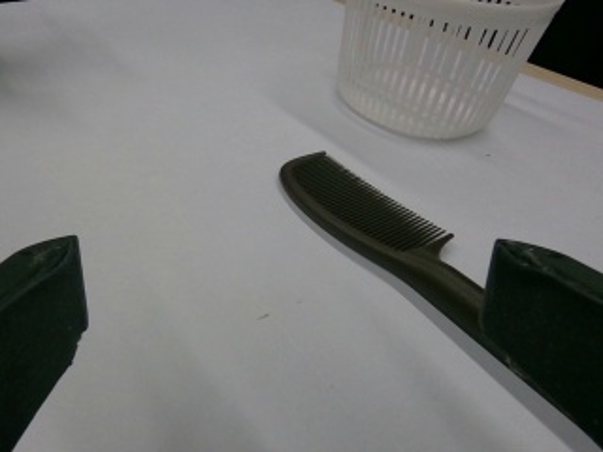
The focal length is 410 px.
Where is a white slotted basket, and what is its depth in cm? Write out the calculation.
Location: (432, 51)
Opposite edges: (340, 69), (519, 69)
Size in pixels = 519 - 340 = 179 px
Physical size ≈ 12.1 cm
Depth = focal length × physical size / size in pixels = 410 × 12.1 / 179 = 27.7 cm
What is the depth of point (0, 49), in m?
0.40
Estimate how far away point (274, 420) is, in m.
0.15
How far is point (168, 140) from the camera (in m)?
0.29
